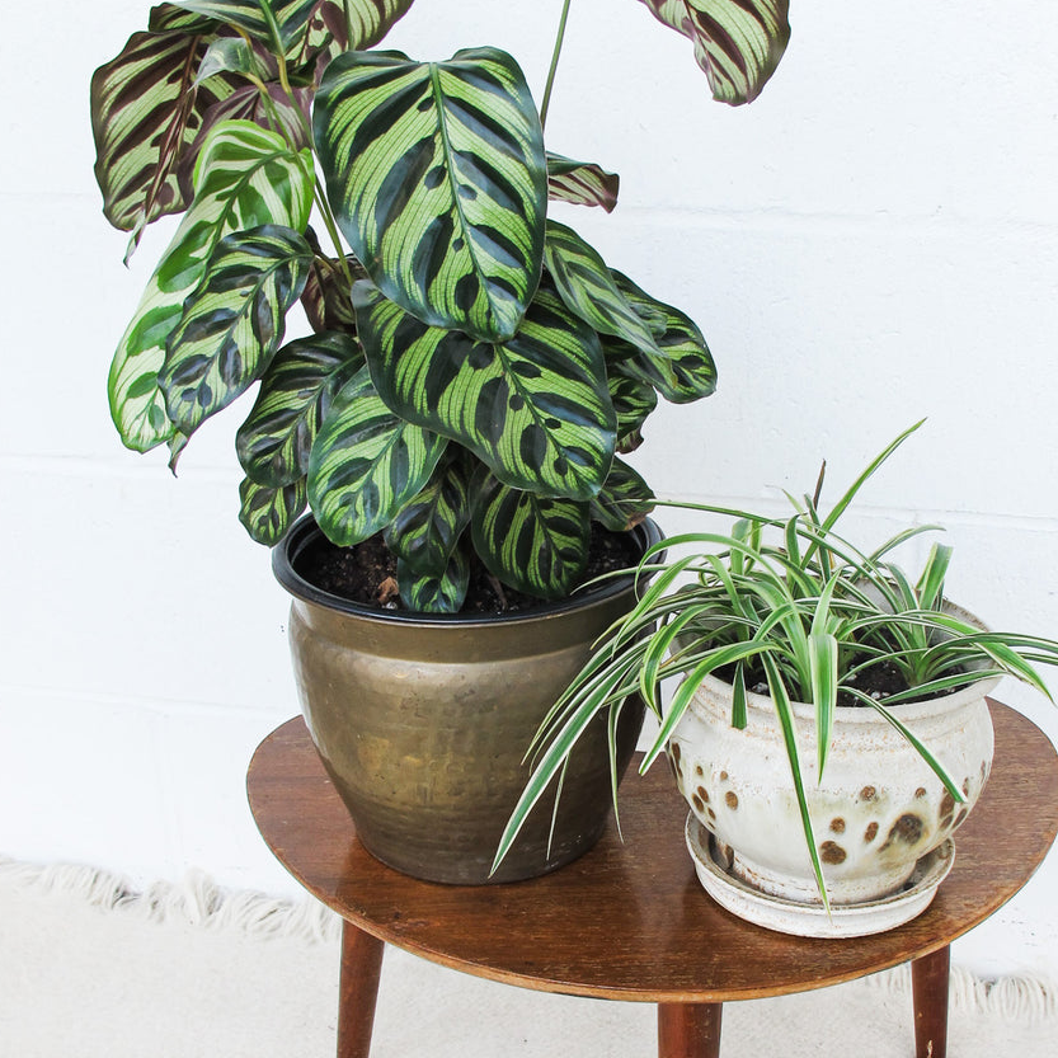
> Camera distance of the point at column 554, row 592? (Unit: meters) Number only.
1.113
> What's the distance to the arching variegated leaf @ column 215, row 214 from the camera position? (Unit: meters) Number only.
1.023
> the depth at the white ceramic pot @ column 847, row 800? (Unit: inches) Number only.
41.2
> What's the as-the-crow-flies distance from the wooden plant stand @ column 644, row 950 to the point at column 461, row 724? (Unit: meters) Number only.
0.169
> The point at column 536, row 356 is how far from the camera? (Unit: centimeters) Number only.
100.3
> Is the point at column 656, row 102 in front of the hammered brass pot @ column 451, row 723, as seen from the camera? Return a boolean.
False
